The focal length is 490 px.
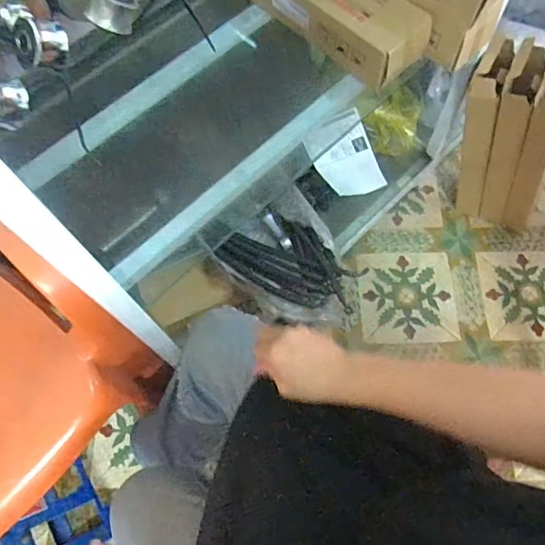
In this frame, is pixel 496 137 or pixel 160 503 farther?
pixel 496 137

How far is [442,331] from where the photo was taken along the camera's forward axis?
1.083 m

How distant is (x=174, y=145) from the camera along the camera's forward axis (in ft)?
3.332

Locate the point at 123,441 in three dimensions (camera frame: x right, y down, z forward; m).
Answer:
(-0.308, 0.348, 1.033)

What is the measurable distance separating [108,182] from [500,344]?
89.4cm

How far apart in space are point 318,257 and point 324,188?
0.187 m

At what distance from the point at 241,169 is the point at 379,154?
0.516 metres

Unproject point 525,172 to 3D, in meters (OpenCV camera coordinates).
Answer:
(0.519, -0.205, 0.982)

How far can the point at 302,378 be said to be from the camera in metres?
0.490

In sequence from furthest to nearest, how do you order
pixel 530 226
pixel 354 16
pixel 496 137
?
pixel 530 226
pixel 496 137
pixel 354 16

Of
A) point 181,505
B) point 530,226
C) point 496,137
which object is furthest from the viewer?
point 530,226

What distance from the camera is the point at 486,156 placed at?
3.237 ft

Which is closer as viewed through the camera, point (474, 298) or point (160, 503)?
point (160, 503)

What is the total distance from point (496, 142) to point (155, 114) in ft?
2.232

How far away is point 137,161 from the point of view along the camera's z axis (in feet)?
3.262

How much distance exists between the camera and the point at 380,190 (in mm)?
1101

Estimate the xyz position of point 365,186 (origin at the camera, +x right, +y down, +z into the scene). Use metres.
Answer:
(0.208, -0.193, 1.087)

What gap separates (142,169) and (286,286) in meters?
0.379

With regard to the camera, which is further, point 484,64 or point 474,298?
point 474,298

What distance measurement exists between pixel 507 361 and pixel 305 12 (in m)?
0.803

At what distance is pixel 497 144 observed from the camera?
94.8cm

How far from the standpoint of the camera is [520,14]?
1.034 metres

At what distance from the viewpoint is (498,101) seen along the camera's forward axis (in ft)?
2.848
